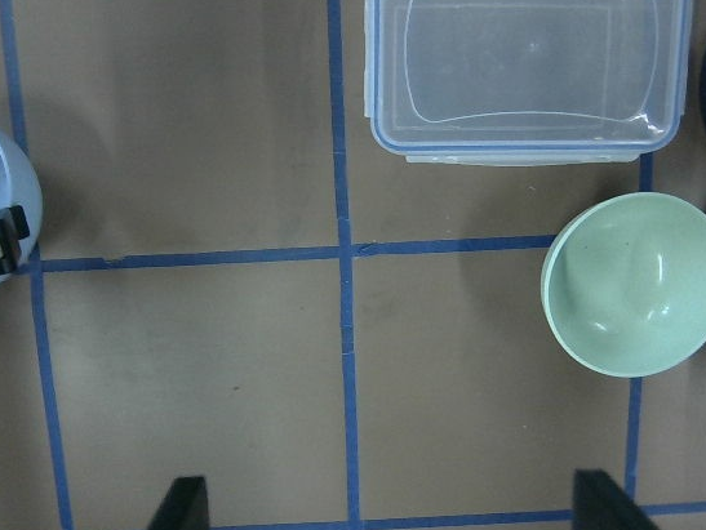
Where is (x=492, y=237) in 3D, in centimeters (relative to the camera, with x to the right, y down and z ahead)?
(11.0, -2.1, 47.5)

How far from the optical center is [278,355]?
48.4 cm

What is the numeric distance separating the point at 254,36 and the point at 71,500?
40.8cm

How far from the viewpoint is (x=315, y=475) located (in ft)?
1.65

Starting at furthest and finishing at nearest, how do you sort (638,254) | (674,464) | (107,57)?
(674,464), (638,254), (107,57)

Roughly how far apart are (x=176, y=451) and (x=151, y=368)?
0.07 meters

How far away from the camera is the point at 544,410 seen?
0.50 metres

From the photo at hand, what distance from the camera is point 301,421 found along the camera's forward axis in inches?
19.45

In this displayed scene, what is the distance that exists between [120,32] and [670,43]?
37.7cm

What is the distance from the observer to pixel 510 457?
0.51m

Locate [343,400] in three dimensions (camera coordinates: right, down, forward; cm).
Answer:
(-0.7, 11.2, 49.2)

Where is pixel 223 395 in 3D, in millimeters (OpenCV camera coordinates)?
(-106, 107, 488)

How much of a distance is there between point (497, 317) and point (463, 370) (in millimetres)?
51

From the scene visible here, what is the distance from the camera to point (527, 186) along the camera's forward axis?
47.0cm

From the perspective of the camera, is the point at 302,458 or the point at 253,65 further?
the point at 302,458

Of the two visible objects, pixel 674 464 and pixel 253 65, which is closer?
pixel 253 65

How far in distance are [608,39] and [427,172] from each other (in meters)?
0.15

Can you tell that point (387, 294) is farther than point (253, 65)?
Yes

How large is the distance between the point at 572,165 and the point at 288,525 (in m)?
0.38

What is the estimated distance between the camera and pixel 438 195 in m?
0.47

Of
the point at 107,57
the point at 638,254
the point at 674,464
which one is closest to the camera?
the point at 107,57

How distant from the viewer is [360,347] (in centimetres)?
48.5

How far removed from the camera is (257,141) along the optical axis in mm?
456
